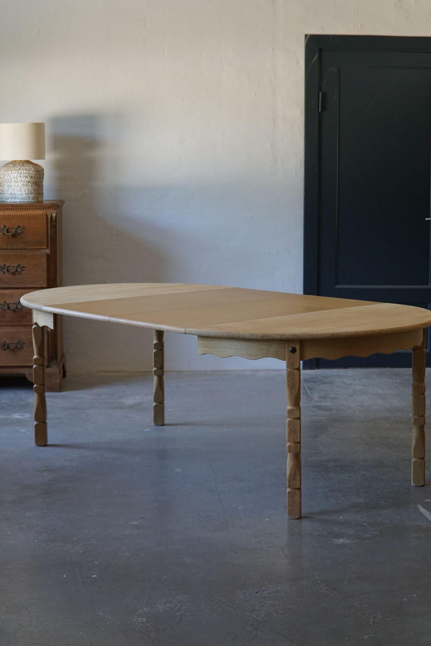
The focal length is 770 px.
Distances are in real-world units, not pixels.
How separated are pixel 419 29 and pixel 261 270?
2085 mm

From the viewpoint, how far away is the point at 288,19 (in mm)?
5522

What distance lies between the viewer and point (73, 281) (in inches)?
224

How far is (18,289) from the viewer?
506 centimetres

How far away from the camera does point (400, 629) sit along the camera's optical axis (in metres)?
2.20

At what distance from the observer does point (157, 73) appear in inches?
218

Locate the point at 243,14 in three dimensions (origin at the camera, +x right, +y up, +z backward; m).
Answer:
(0.20, 2.21, -5.51)

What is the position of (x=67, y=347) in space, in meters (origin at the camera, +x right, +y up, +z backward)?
(-1.10, -0.18, -5.74)

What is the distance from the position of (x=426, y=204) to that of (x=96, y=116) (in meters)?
2.52

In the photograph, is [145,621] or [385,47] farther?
[385,47]

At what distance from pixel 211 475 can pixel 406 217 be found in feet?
10.0

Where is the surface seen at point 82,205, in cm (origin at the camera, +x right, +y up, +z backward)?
(-97, 86, -563)

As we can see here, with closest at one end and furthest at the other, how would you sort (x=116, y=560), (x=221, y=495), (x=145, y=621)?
(x=145, y=621) → (x=116, y=560) → (x=221, y=495)

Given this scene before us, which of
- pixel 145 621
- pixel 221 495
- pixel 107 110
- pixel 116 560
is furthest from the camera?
pixel 107 110

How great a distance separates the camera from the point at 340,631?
2183mm

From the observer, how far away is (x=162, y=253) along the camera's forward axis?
5.71 m

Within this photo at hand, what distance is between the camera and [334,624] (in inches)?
87.7

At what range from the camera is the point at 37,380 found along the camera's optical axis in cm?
387

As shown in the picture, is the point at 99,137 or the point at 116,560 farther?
the point at 99,137

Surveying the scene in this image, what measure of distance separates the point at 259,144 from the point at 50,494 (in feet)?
10.8

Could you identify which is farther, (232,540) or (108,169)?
(108,169)

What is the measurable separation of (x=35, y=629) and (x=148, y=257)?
375 centimetres

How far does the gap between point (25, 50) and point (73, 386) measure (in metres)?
2.40
